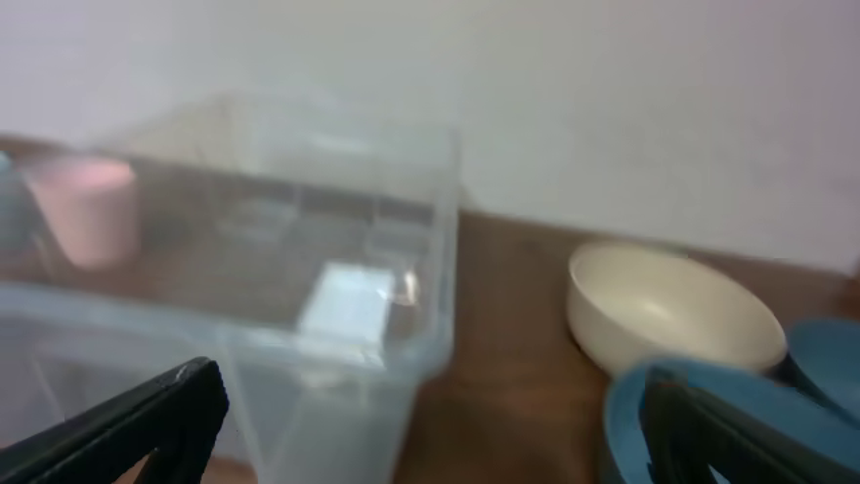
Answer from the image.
| fingertip-to-cream bowl @ [672, 316] lateral offset (inches) | 9.7 to the right |
| the cream bowl @ [672, 316] distance along gripper axis (inches) | 11.6 |
